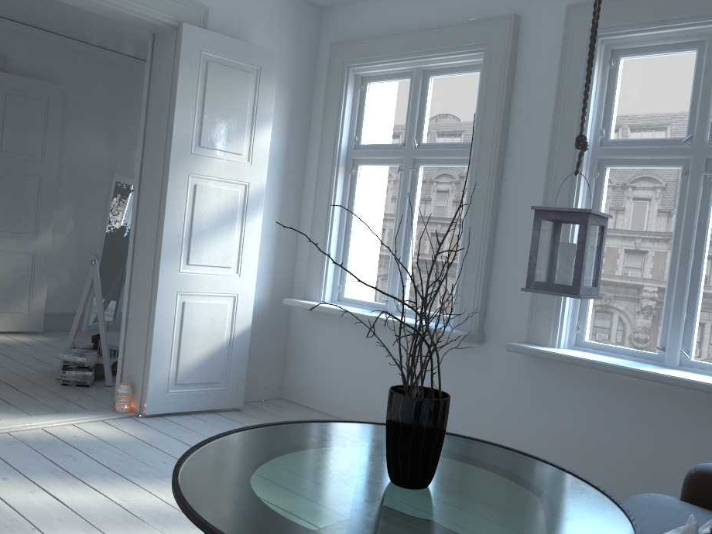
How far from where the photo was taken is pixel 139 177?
14.0ft

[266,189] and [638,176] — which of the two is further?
[266,189]

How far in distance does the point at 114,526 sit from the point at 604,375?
7.74ft

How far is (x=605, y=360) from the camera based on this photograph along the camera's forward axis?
129 inches

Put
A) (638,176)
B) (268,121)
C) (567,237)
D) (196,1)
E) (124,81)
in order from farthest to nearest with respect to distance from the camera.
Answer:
(124,81) → (268,121) → (196,1) → (638,176) → (567,237)

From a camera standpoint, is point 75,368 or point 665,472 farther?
point 75,368

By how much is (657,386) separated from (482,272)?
3.54 feet

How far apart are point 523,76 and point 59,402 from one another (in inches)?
133

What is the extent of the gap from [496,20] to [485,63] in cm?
24

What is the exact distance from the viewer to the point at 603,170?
3.54m

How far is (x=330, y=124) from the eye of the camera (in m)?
4.71

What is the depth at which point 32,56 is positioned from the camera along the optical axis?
637 cm

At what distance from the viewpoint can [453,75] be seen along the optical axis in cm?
422

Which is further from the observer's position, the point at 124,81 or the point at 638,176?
the point at 124,81

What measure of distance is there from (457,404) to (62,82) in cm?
500

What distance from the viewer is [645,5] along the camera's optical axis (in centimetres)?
332

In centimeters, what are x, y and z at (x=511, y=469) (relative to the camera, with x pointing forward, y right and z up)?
(223, 51, -66)

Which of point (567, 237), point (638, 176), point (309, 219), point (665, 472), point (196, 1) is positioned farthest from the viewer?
point (309, 219)

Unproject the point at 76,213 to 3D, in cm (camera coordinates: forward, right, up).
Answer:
(683, -278, 53)

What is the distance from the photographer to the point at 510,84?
383 cm

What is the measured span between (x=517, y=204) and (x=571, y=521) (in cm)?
224

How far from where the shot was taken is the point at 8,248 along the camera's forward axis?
627 centimetres

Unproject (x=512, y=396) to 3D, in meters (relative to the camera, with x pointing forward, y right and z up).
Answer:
(3.76, 0.86, -0.71)
